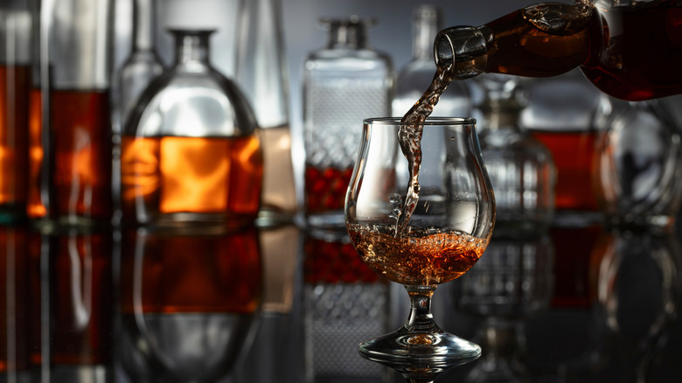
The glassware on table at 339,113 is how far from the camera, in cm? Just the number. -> 141
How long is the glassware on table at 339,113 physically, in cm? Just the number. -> 21
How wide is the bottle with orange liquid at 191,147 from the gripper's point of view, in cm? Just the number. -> 13
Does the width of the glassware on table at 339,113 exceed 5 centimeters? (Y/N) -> Y
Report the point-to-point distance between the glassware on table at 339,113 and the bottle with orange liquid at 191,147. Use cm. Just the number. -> 15
